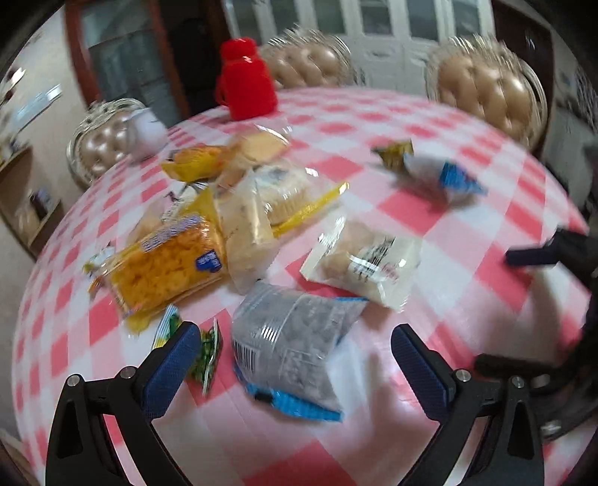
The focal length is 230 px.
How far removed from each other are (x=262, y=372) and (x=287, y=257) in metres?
0.102

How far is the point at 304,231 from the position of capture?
20.1 centimetres

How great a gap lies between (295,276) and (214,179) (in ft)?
0.507

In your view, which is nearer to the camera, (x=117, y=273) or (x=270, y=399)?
(x=270, y=399)

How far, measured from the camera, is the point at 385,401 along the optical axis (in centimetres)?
10.5

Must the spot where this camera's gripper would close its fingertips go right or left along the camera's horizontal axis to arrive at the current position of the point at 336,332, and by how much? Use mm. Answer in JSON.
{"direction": "right", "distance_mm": 19}

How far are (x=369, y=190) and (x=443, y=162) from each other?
0.278 feet

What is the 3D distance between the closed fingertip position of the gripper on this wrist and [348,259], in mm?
49

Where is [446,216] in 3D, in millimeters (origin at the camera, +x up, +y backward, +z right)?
(40, -182, 143)

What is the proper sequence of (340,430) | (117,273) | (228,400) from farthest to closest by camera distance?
(117,273) > (228,400) > (340,430)

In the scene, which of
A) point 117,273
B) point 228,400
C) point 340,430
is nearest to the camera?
point 340,430

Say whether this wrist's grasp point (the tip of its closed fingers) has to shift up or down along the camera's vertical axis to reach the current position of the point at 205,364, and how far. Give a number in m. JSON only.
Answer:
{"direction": "down", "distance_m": 0.033}

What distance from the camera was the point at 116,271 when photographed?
144 millimetres

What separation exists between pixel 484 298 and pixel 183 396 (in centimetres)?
22.6

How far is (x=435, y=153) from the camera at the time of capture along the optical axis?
0.267 meters

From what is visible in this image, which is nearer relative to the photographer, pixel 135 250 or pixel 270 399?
pixel 270 399

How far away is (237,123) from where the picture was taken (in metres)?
0.495

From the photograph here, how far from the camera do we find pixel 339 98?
1.737 ft

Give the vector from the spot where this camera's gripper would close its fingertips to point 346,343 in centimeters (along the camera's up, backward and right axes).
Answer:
(-1.8, -0.3, 3.2)

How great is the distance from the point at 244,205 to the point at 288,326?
0.312 feet

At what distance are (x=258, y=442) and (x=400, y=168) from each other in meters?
0.294

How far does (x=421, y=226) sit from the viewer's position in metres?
0.181

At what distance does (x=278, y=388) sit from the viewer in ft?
0.329

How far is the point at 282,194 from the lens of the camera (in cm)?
17.9

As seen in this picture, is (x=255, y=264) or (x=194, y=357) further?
(x=255, y=264)

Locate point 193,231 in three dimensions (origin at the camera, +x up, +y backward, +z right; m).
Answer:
(0.019, -0.157, -0.075)

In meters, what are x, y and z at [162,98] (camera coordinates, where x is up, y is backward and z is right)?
(1.205, -1.209, -1.003)
